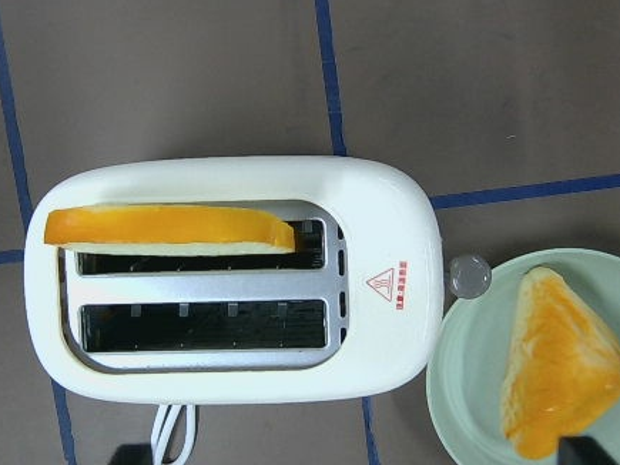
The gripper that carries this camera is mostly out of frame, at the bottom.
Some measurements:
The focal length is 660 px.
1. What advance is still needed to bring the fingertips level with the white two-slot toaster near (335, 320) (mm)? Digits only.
186
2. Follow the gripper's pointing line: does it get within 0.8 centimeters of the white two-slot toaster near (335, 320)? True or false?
False.
